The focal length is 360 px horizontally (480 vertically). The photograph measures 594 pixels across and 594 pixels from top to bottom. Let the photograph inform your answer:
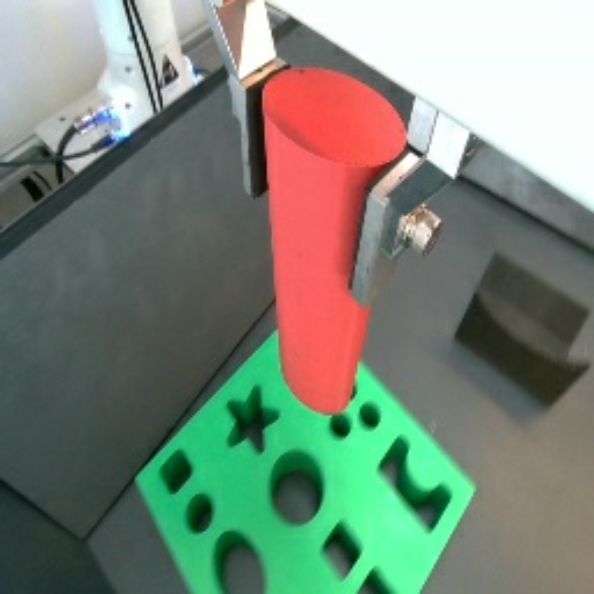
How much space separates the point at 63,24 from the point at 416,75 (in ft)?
3.062

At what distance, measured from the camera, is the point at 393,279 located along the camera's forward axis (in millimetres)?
515

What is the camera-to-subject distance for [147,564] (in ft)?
1.178

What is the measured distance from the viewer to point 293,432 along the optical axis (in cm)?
36.6

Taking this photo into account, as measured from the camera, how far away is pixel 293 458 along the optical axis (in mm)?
372

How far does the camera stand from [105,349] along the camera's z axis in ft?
1.244

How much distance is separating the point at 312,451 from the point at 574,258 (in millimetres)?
453

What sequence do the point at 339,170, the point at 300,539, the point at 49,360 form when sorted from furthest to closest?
the point at 49,360 > the point at 300,539 > the point at 339,170

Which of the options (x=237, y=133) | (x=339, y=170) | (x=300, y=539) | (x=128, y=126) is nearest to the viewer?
(x=339, y=170)

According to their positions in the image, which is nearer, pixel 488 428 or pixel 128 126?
pixel 488 428

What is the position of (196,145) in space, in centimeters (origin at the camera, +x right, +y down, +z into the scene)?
(-11.2, -13.9, 43.3)

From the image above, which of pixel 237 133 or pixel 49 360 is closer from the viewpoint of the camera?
pixel 49 360

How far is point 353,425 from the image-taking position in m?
0.368

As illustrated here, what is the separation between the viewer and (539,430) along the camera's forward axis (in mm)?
410

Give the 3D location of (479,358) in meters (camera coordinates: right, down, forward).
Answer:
(0.238, 0.056, 0.454)

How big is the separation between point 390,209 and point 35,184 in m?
0.918

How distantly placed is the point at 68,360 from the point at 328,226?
328 mm

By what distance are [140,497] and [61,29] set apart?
764 mm

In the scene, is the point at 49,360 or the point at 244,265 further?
the point at 244,265

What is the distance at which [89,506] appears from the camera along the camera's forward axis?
1.213 feet

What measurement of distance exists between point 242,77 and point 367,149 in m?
0.050

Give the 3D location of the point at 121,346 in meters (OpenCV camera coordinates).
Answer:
(-0.180, 0.038, 0.388)

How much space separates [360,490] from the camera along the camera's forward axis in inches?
13.35
